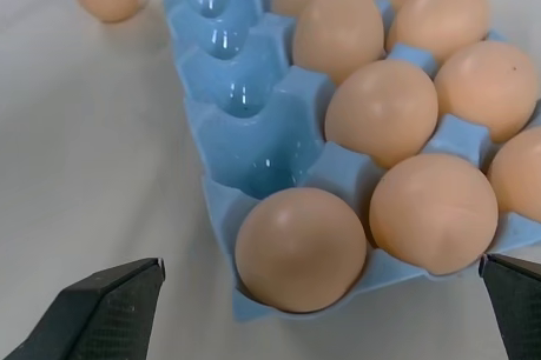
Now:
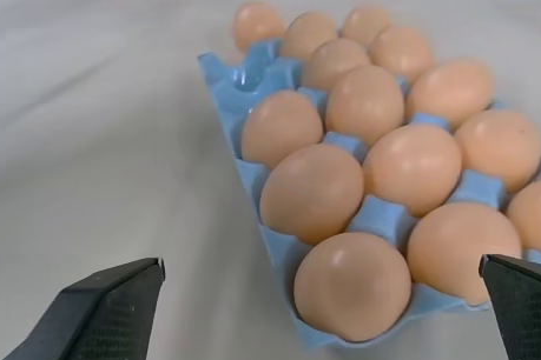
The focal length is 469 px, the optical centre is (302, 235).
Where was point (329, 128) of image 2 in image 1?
[294, 62]
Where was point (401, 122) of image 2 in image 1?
[378, 56]
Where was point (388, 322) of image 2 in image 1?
[336, 294]
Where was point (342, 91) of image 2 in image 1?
[311, 16]
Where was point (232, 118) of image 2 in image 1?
[188, 48]
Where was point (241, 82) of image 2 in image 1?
[208, 7]
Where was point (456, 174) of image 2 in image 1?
[433, 119]
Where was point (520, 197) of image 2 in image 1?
[507, 148]
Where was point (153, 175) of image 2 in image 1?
[106, 113]
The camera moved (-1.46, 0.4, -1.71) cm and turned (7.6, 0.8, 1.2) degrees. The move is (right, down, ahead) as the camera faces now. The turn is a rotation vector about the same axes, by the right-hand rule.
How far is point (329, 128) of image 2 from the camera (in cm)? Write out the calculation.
Same point in image 1: (294, 62)
Lens distortion: small
With the camera's turn undone = (294, 62) rotated by (-7.6, -0.8, -1.2) degrees = (285, 130)
Parallax in x = 285 - 329 = -44 px
Pixels from centre = 285 - 302 = -17 px
Depth = (focal length * move right - pixels from centre * move ahead) / parallax = (469 * (-1.46) - (-17) * (-1.71)) / (-44) = (-684.74 - 29.07) / (-44) = -713.81 / (-44) = 16.2 cm
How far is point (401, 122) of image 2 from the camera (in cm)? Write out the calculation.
Same point in image 1: (378, 56)
Lens distortion: small
With the camera's turn undone = (378, 56) rotated by (-7.6, -0.8, -1.2) degrees = (365, 123)
Parallax in x = 365 - 401 = -36 px
Pixels from centre = 365 - 302 = 63 px
Depth = (focal length * move right - pixels from centre * move ahead) / parallax = (469 * (-1.46) - 63 * (-1.71)) / (-36) = (-684.74 - (-107.73)) / (-36) = -577.01 / (-36) = 16.0 cm
